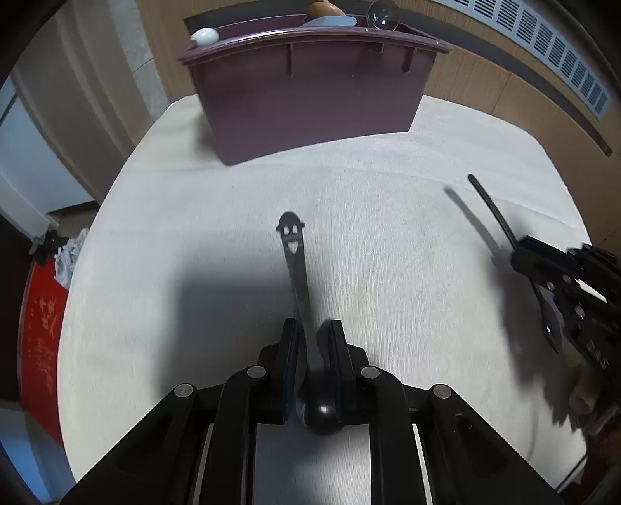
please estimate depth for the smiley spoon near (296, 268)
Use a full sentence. The distance between the camera and the smiley spoon near (296, 268) comes out to 14 cm.
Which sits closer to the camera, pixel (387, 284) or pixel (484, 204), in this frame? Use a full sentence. In the comparison between pixel (387, 284) and pixel (484, 204), the closer to the camera is pixel (387, 284).
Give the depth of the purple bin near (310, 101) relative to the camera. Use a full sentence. The purple bin near (310, 101) is at a depth of 13 cm.
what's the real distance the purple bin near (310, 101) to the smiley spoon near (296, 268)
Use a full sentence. distance from the purple bin near (310, 101) to the smiley spoon near (296, 268) is roughly 11 cm
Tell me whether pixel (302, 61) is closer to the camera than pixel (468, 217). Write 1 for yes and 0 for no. 1
